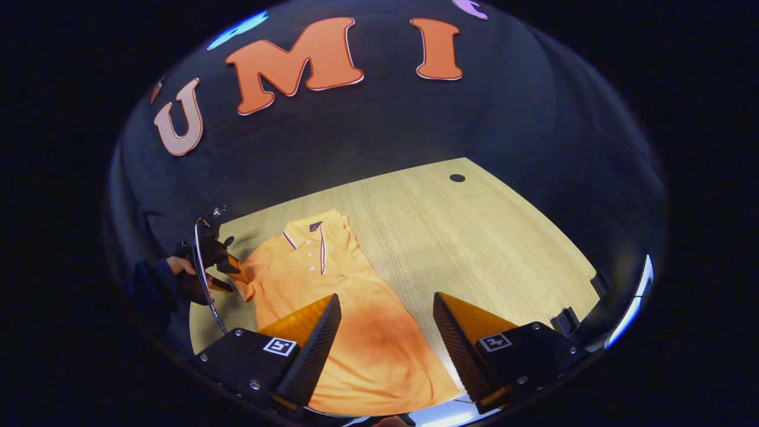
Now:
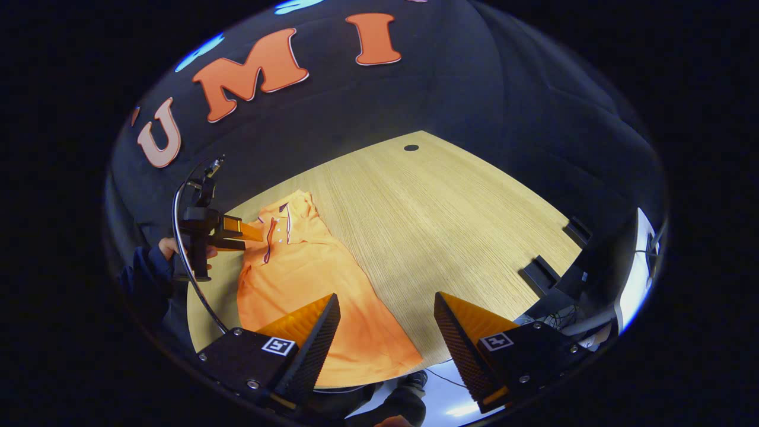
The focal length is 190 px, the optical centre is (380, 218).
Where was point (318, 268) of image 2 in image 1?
[359, 310]
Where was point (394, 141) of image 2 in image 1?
[438, 167]
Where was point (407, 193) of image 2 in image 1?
[458, 233]
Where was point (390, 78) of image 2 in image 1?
[447, 97]
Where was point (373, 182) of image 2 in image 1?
[421, 214]
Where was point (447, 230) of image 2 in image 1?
[497, 281]
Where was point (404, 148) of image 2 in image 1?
[450, 177]
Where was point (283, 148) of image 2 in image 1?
[319, 157]
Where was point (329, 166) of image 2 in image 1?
[368, 184]
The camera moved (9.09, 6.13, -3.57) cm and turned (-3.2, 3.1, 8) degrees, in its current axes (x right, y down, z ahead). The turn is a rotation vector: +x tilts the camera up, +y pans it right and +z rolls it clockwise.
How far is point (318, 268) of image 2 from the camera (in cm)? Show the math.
In image 1: (359, 310)
Lens distortion: too large to triangulate
Depth by eye ≈ 33.7 cm
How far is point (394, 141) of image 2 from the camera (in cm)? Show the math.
In image 1: (438, 167)
Lens distortion: too large to triangulate
Depth by eye ≈ 69.4 cm
